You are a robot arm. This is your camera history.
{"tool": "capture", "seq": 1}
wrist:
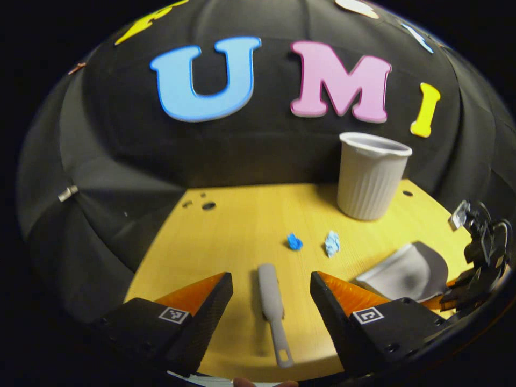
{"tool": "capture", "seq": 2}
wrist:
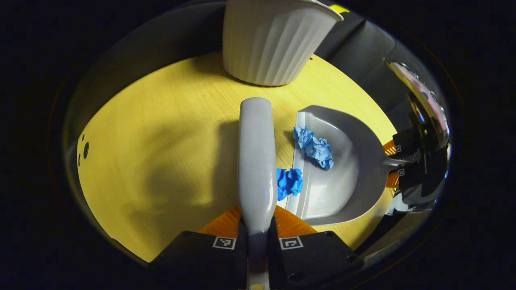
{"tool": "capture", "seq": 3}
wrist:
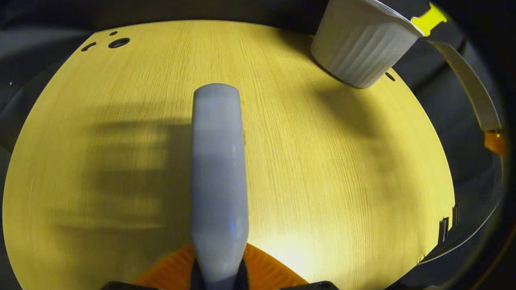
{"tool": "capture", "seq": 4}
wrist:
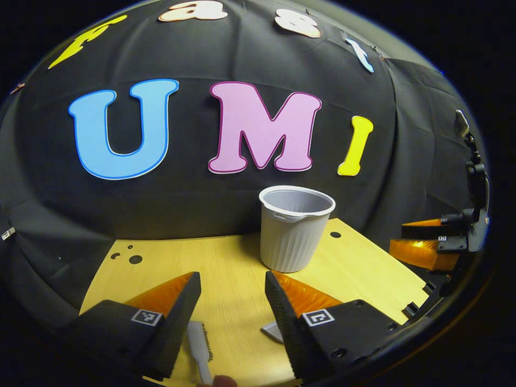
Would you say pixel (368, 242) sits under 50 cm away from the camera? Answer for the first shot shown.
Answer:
yes
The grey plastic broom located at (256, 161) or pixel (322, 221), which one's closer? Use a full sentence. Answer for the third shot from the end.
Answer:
Of pixel (322, 221) and the grey plastic broom located at (256, 161), nearest the camera position is the grey plastic broom located at (256, 161).
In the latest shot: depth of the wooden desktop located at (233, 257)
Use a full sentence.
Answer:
The picture puts the wooden desktop located at (233, 257) at a depth of 50.6 cm.
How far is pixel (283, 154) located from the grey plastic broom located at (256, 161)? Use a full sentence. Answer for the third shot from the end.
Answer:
The real-world distance between pixel (283, 154) and the grey plastic broom located at (256, 161) is approximately 8.7 cm.
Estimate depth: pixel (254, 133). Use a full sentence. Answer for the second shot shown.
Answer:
The z-distance from the camera to pixel (254, 133) is 11.4 cm.
